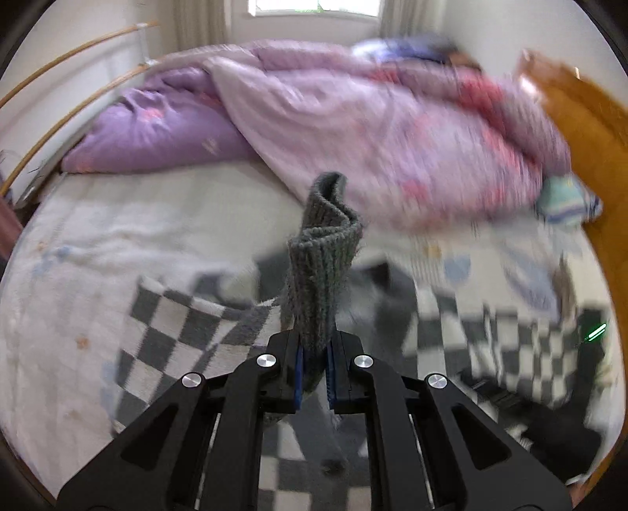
How much extra depth does pixel (226,98) have over the black-and-white checkered knit sweater at (177,326) (m)? Just the number.
Answer:
0.178
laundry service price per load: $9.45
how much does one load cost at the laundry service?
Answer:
one load costs $9.45.
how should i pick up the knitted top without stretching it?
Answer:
gently, supporting its weight from below
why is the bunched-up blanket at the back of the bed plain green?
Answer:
it isn't, it's pink and purple patterned
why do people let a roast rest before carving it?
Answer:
resting lets the juices settle back into the meat so it stays moist.
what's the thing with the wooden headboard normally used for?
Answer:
sleeping or resting on
